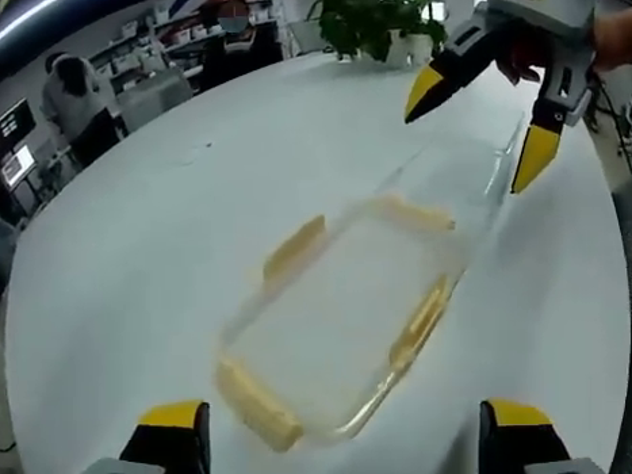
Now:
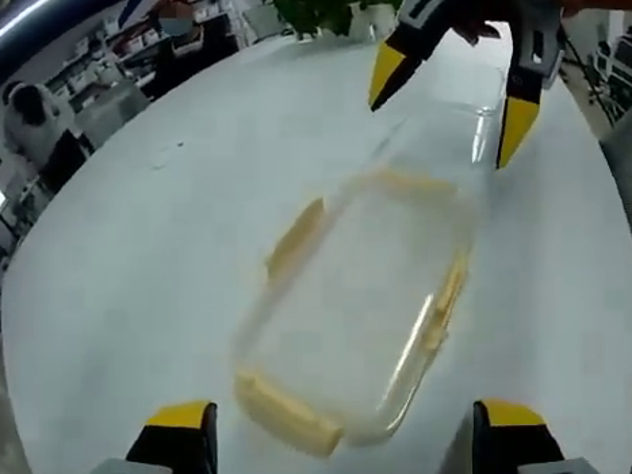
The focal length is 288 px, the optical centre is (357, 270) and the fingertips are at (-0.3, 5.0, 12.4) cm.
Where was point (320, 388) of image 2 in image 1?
[292, 386]
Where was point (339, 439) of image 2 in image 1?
[299, 435]
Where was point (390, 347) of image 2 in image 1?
[363, 359]
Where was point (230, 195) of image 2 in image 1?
[246, 200]
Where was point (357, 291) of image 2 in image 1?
[342, 305]
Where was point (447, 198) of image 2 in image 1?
[444, 230]
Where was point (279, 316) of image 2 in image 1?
[267, 317]
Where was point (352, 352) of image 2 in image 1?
[327, 358]
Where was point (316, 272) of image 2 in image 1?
[307, 283]
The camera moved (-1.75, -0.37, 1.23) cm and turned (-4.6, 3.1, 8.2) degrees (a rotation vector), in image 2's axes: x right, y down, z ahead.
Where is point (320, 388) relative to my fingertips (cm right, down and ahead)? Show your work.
Same point in image 1: (292, 386)
Lens distortion: small
Corrected for the turn = (292, 386) rotated by (4.6, -3.1, -8.2) degrees = (293, 370)
Shift in x = 293 - 320 = -27 px
Pixels from centre = 293 - 357 = -64 px
Depth = (focal length * move right - pixels from centre * move ahead) / shift = (288 * (-1.75) - (-64) * 1.23) / (-27) = (-504 - (-78.72)) / (-27) = -425.28 / (-27) = 15.8 cm
Right of the camera ~ -2.1 cm
Down from the camera ~ 6.9 cm
From the fingertips = (right, down, depth) - fingertips = (-2.1, 6.9, 15.8) - (-0.3, 5.0, 12.4) = (-1.8, 1.9, 3.4) cm
Is that point where the fingertips would close? no
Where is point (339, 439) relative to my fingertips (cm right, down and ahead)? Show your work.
Same point in image 1: (299, 435)
Lens distortion: large, but it has little effect on this depth
Corrected for the turn = (299, 435) rotated by (4.6, -3.1, -8.2) degrees = (307, 414)
Shift in x = 307 - 339 = -32 px
Pixels from centre = 307 - 357 = -50 px
Depth = (focal length * move right - pixels from centre * move ahead) / shift = (288 * (-1.75) - (-50) * 1.23) / (-32) = (-504 - (-61.5)) / (-32) = -442.5 / (-32) = 13.8 cm
Right of the camera ~ -1.0 cm
Down from the camera ~ 9.2 cm
From the fingertips = (right, down, depth) - fingertips = (-1.0, 9.2, 13.8) - (-0.3, 5.0, 12.4) = (-0.7, 4.2, 1.4) cm
Is that point where the fingertips would close? no
